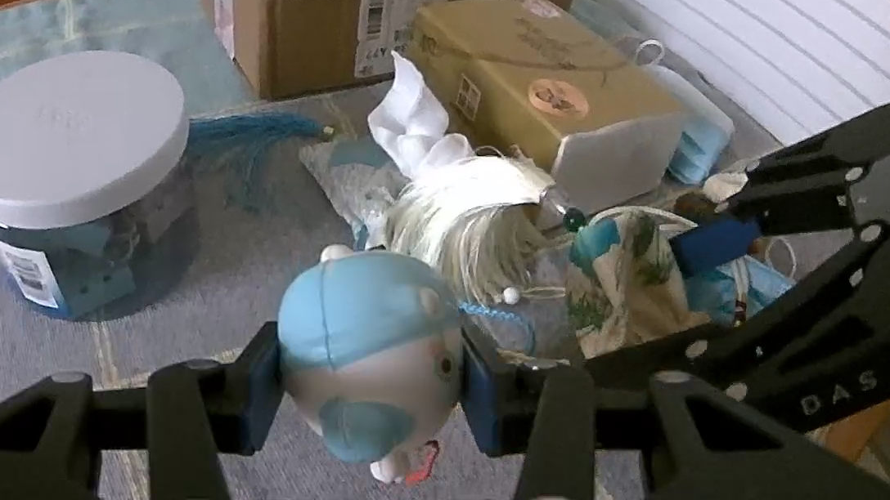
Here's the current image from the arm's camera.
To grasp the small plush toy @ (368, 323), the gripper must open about 4.4 cm.
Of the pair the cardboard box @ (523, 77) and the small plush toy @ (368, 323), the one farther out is the cardboard box.
